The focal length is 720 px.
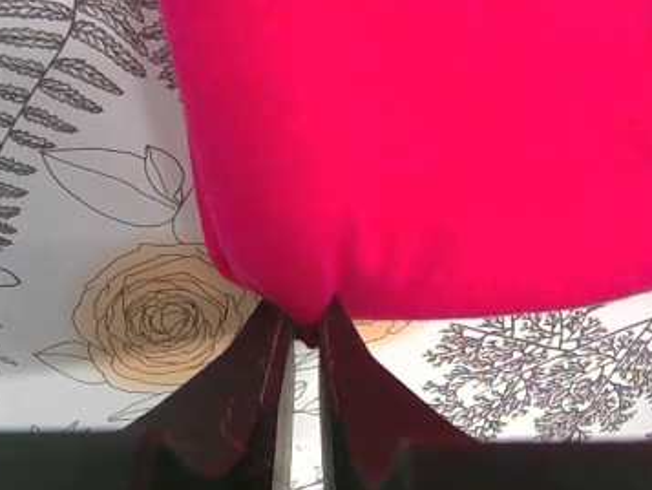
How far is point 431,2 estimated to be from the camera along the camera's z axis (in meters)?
0.115

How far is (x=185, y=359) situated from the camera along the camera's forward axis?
0.154m

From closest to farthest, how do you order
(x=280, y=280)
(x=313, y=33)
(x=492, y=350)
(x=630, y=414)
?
(x=313, y=33) → (x=280, y=280) → (x=492, y=350) → (x=630, y=414)

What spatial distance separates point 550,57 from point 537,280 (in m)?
0.050

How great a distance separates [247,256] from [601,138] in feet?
0.234

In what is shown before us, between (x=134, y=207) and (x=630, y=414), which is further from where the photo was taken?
(x=630, y=414)

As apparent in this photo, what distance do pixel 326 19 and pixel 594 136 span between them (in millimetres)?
59

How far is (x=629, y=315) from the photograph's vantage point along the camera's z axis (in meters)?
0.181

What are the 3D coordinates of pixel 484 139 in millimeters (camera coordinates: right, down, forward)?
(29, -20, 133)

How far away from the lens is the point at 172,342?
150 millimetres

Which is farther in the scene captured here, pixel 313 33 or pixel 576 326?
pixel 576 326

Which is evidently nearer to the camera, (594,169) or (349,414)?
(349,414)

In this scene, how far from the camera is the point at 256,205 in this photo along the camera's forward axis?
5.03 inches

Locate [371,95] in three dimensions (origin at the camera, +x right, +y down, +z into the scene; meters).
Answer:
(0.008, -0.026, 0.122)

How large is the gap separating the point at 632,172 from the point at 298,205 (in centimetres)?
6.8

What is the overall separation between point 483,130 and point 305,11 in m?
0.041

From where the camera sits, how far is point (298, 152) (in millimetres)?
125

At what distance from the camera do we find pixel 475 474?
0.111 feet

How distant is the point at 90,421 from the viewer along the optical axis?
0.158 metres

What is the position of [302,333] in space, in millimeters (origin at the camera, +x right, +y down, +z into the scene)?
(-5, 18, 144)

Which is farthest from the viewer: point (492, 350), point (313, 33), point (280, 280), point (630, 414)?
point (630, 414)

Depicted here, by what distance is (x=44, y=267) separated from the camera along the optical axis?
0.433 ft
